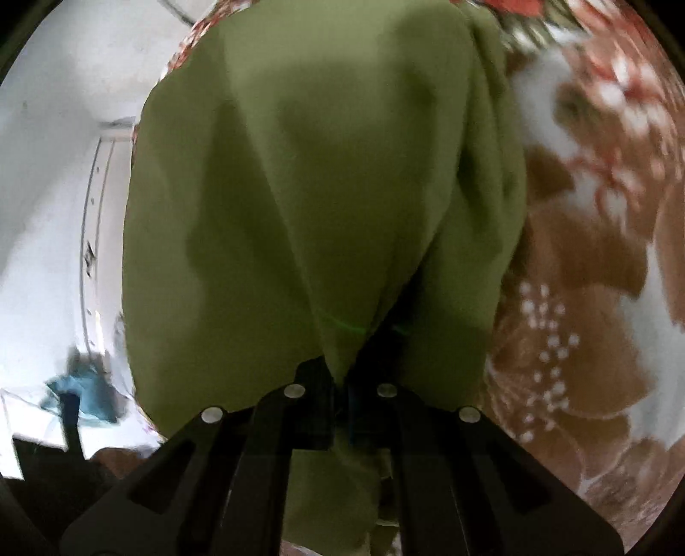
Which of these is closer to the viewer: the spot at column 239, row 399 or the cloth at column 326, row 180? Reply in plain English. The cloth at column 326, row 180, by the look of it.
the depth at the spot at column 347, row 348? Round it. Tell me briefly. Around 0.10 metres.
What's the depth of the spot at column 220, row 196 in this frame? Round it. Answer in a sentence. It's about 0.13 metres away.
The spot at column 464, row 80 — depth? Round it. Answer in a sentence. That's 0.08 metres.
